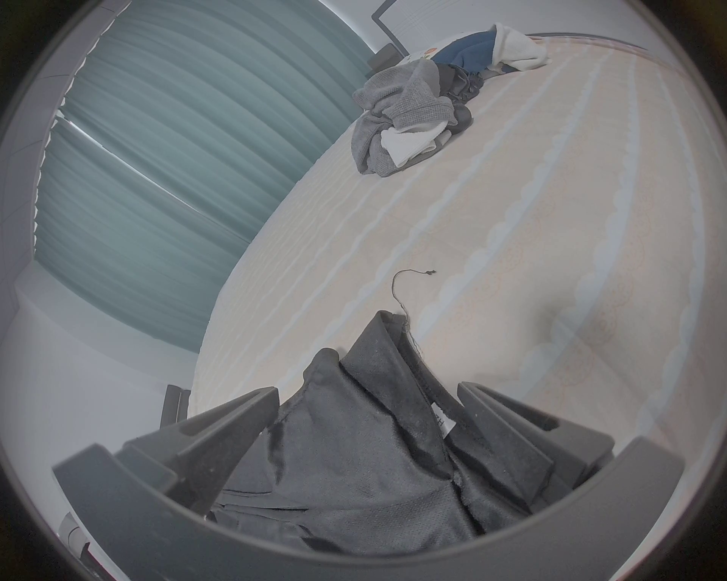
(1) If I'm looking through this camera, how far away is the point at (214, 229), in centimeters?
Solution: 125 centimeters
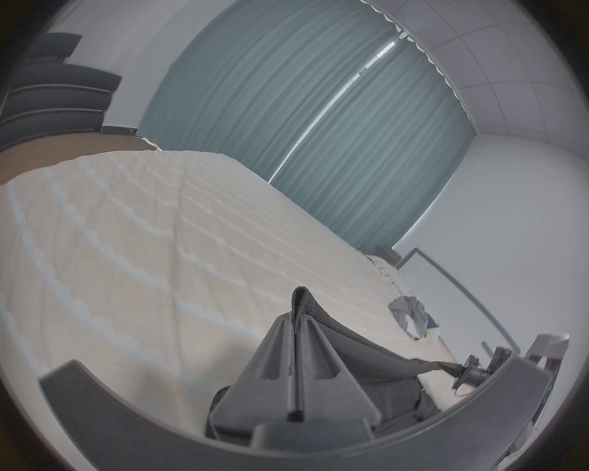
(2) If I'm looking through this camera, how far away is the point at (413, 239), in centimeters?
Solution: 165 centimeters
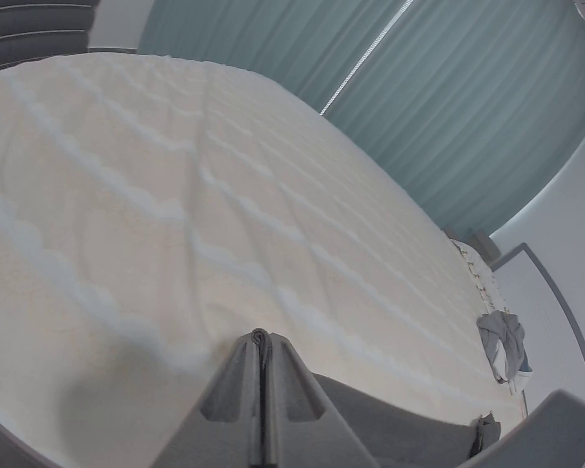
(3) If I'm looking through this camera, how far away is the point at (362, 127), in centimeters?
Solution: 132 centimeters
